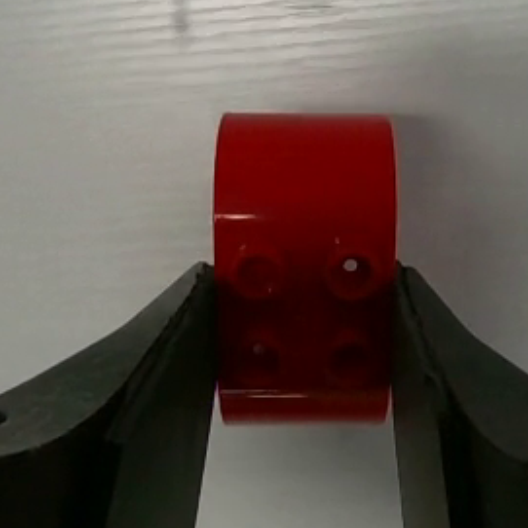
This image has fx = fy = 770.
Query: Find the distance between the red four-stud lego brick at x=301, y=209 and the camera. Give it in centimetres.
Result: 13.1 cm
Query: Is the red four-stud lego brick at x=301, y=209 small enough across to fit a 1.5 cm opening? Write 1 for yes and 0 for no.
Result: 0
